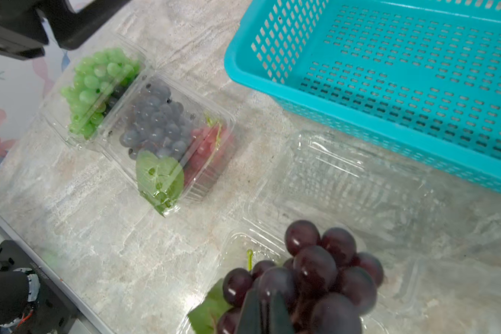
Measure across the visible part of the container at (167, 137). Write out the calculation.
Actual size ≈ 17.2 cm
Opposite edges: (117, 106), (217, 179)
Size in the image = √((217 − 117)² + (179 − 106)²) = 124 px
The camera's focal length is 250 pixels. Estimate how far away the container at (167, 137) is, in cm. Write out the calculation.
Distance = focal length × actual size / size in the image = 250 × 17.2 / 124 = 34.7 cm
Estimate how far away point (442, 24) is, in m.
0.339
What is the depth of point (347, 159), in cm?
32.5
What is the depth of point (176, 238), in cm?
34.9
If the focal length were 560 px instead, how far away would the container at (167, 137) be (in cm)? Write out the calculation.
Distance = focal length × actual size / size in the image = 560 × 17.2 / 124 = 77.7 cm
